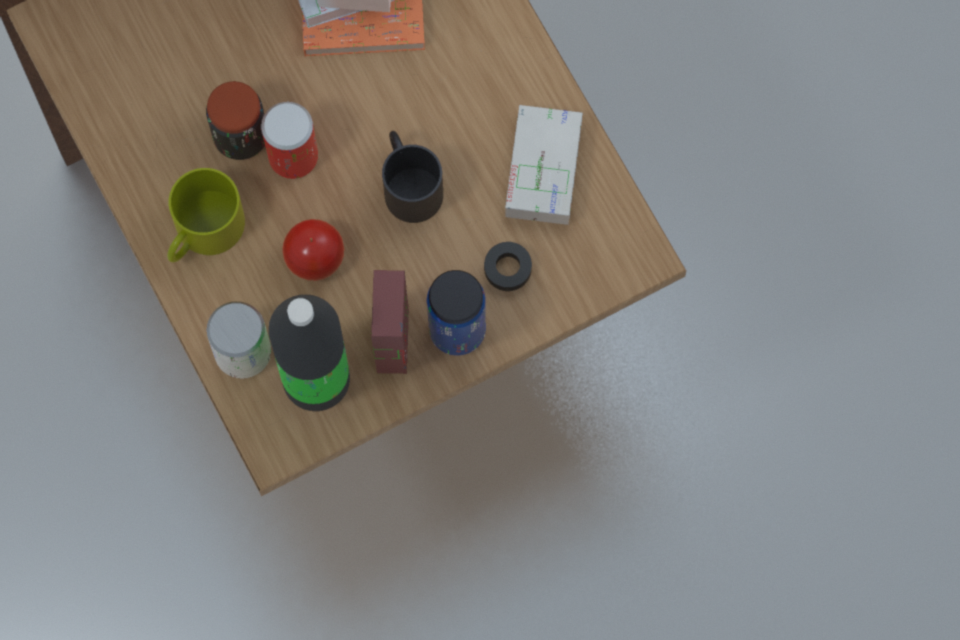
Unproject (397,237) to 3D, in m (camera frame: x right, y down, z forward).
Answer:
(-0.109, -0.109, 3.694)

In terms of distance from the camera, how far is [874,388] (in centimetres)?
427.3

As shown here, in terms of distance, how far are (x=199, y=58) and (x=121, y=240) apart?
2.126ft

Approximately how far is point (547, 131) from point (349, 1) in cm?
31.3

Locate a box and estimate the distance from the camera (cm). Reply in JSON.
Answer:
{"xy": [390, 321], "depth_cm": 348.1}

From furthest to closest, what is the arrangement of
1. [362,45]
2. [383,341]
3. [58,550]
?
[58,550] → [362,45] → [383,341]

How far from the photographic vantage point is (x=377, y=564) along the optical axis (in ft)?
13.781

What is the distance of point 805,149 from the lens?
4.382m

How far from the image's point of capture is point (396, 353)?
139.68 inches

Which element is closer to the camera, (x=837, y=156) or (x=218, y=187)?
(x=218, y=187)

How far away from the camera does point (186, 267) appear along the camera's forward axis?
3684mm

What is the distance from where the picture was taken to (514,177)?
3.675 metres

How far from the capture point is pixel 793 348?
4.291 metres

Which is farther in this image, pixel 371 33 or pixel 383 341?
pixel 371 33

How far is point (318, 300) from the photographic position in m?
3.412

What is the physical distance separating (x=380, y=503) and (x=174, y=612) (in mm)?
348

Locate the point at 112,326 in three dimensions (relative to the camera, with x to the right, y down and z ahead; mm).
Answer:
(-564, 10, 4307)

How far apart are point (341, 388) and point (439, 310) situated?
0.181 meters
